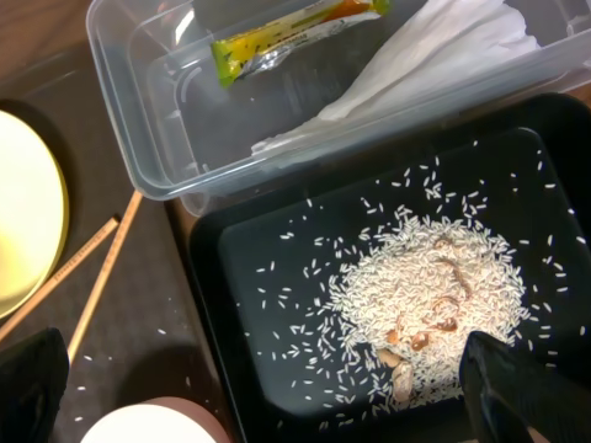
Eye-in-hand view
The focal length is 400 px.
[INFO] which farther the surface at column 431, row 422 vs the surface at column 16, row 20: the surface at column 16, row 20
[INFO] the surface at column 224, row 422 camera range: 30.1 centimetres
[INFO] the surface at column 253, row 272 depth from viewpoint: 30.9 centimetres
